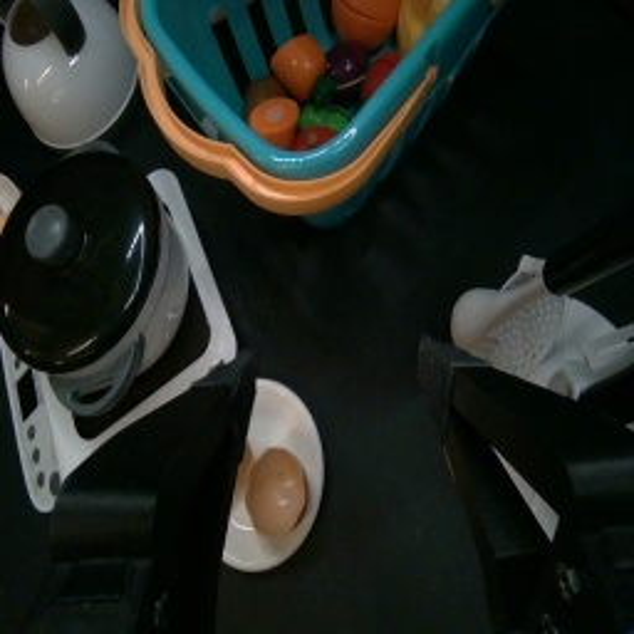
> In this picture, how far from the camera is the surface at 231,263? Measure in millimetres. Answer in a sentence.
Seen from the camera, the surface at 231,263 lies at a depth of 337 mm.
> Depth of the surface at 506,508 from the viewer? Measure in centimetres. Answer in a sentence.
In this image, the depth of the surface at 506,508 is roughly 11 cm.
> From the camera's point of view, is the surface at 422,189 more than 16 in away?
no
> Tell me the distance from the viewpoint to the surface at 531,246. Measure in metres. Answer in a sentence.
Relative to the camera, the surface at 531,246 sits at a depth of 0.29 m.
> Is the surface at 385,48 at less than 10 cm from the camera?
no
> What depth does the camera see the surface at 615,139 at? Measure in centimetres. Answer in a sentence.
In this image, the depth of the surface at 615,139 is roughly 30 cm.
